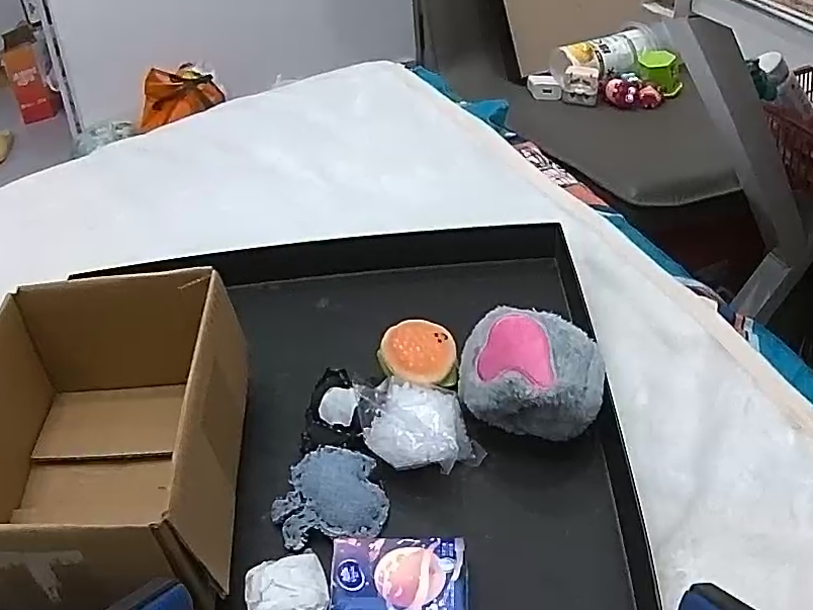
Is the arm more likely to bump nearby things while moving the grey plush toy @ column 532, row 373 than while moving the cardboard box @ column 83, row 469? no
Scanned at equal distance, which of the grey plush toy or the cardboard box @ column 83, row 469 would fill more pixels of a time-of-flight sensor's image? the cardboard box
